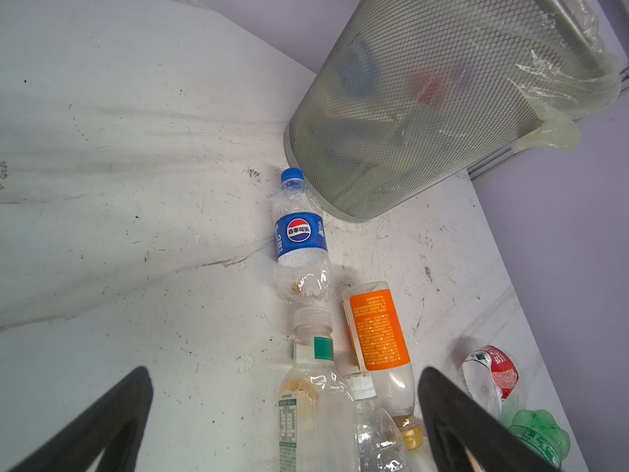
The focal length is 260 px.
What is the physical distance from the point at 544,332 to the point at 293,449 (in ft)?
2.48

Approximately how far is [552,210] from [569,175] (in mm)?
85

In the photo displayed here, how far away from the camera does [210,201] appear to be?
0.981 ft

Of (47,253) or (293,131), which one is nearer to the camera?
(47,253)

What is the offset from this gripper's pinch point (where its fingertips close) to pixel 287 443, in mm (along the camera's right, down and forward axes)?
(-12, 106, 120)

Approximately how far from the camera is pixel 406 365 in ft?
0.98

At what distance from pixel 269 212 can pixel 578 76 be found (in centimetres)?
29.7

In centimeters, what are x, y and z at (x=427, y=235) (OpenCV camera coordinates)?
(22.2, -0.2, 56.1)

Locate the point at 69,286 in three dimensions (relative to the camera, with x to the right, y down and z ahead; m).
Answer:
(-0.197, 0.038, 0.194)

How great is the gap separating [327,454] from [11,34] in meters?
0.48

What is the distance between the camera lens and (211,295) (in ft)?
0.85

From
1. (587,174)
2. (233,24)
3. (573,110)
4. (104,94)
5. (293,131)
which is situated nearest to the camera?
(573,110)

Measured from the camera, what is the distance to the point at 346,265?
0.39 m

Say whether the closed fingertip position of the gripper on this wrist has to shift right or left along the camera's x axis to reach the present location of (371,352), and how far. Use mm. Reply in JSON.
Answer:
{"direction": "right", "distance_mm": 70}

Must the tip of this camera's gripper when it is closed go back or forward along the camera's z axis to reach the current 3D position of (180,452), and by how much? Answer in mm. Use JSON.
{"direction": "forward", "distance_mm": 105}

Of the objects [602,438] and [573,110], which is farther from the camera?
[602,438]

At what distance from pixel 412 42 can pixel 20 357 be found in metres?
0.39

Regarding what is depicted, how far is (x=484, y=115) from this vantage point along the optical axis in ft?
0.84

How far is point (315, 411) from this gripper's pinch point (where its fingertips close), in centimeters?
15.7

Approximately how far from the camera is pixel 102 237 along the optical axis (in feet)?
0.72

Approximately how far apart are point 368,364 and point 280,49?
1.833 feet

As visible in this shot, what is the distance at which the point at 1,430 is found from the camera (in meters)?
0.15

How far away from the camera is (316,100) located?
13.77 inches

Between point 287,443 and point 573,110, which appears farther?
point 573,110

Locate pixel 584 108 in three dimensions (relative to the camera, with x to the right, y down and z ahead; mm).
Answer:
(225, -101, 248)

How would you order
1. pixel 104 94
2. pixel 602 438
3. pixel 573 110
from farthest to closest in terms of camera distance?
1. pixel 602 438
2. pixel 104 94
3. pixel 573 110

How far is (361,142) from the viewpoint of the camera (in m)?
0.32
